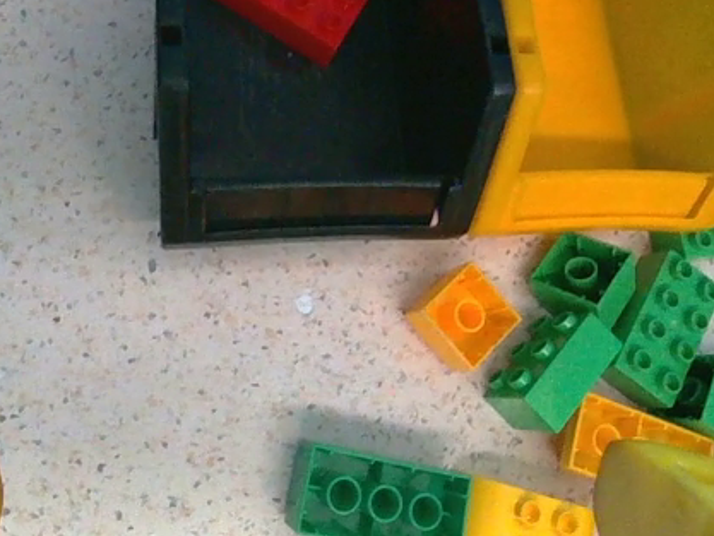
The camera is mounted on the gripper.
> If the image were flipped top-to-bottom, would the green brick at [584, 274] lie to the left or right of the green lego at [351, 497]?
right
> In a top-to-bottom list of what's in the photo, would the green brick at [584, 274] be placed ahead of the green lego at [351, 497]?
yes
> With a horizontal ruler's zero at the left edge of the photo, which has the smaller reading, the green lego at [351, 497] or the green brick at [584, 274]?
the green lego
